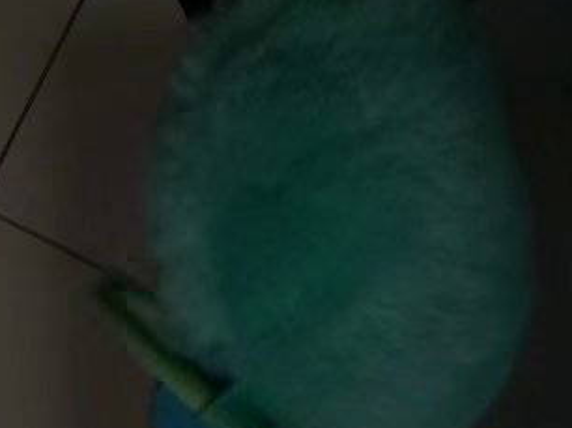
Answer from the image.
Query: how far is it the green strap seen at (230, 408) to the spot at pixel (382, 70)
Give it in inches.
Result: 1.5
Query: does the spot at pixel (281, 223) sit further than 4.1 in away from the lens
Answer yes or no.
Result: No
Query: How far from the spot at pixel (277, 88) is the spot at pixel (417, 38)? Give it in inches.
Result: 0.5
